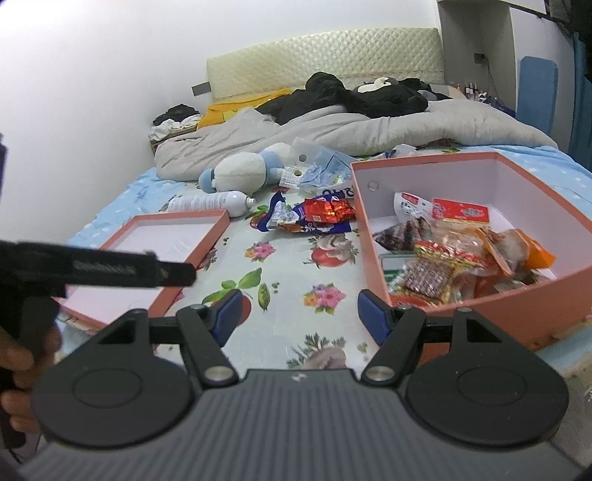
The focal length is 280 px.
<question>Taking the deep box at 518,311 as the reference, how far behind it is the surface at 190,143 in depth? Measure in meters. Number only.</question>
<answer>0.942</answer>
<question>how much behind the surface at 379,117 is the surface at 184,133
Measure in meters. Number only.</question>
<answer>0.907</answer>
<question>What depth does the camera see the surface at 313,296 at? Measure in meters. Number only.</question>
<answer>0.377</answer>
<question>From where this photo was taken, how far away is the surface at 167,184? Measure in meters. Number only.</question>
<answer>0.911</answer>
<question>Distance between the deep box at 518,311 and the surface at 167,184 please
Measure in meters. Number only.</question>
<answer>1.026</answer>
